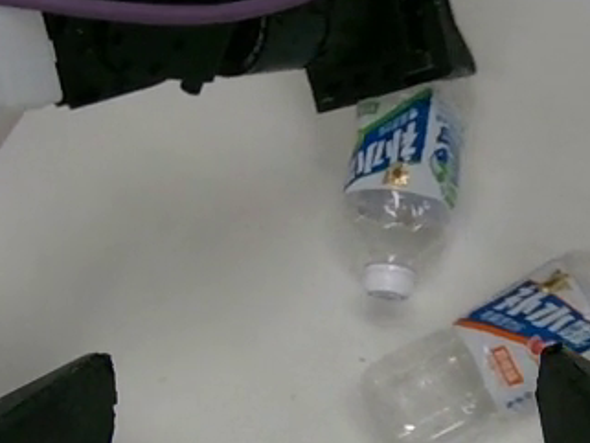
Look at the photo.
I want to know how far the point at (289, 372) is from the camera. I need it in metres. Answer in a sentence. It's roughly 0.512 meters from the lens.
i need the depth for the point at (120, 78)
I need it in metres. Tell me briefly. Roughly 0.315 meters.
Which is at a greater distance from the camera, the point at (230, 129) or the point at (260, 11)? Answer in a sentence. The point at (230, 129) is the farther one.
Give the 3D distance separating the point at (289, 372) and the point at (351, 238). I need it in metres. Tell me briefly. Somewhere around 0.106 meters.
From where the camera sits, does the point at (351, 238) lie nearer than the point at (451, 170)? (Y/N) N
